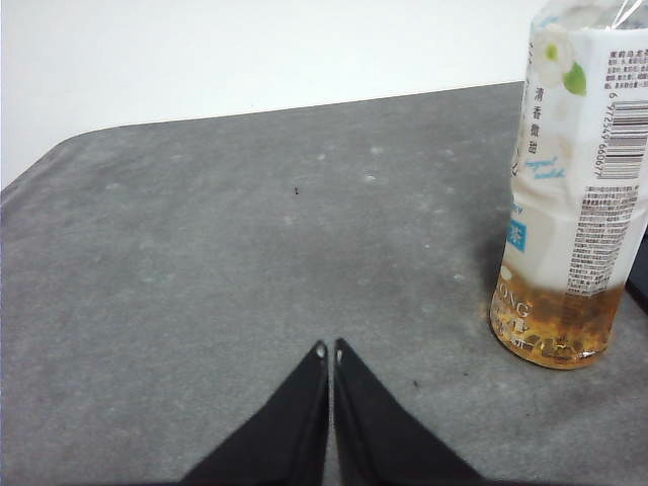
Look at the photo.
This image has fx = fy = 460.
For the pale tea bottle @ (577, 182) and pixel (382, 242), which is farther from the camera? pixel (382, 242)
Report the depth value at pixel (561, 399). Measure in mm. 236
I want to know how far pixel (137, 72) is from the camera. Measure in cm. 63.5
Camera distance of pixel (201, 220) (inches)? 16.7
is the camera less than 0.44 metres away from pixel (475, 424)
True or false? true
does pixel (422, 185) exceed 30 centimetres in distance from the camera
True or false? true
